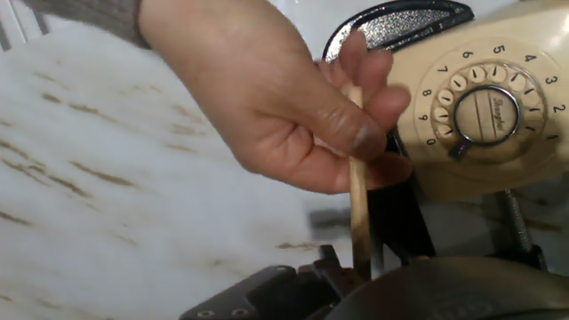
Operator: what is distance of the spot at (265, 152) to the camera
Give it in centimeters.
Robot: 19.5 centimeters
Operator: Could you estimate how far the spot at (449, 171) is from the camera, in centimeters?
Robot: 33.4 centimeters
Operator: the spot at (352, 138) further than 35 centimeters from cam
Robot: no
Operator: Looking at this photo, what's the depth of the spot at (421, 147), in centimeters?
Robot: 34.0 centimeters
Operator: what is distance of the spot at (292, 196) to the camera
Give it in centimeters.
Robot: 40.4 centimeters
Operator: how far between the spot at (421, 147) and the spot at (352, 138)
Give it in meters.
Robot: 0.180 meters
